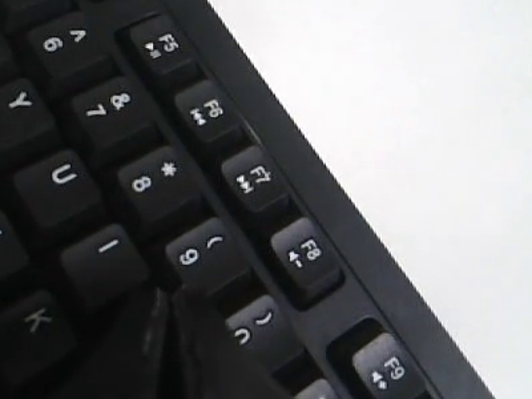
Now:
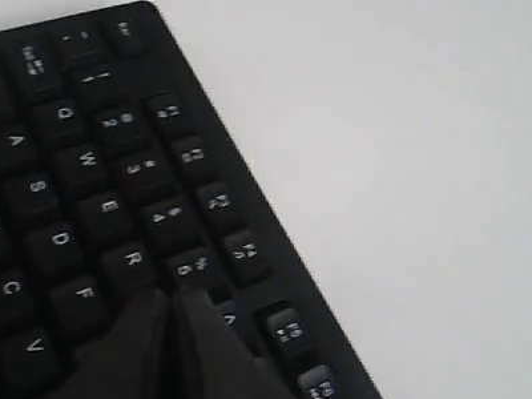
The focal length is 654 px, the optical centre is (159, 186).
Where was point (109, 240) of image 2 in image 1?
out of view
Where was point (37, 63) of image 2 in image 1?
out of view
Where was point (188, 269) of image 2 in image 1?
out of view
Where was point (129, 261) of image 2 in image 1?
out of view
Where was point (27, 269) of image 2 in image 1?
out of view
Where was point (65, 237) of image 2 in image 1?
out of view
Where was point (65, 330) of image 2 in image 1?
out of view
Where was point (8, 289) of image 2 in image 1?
out of view
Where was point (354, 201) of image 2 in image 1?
out of view
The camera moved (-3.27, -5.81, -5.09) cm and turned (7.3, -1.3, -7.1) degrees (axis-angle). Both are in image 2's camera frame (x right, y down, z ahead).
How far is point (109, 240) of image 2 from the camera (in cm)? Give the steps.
Same point in image 1: out of view, so can't triangulate
Estimated depth ≈ 20.6 cm
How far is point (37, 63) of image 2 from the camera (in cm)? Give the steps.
Same point in image 1: out of view, so can't triangulate
Estimated depth ≈ 23.0 cm
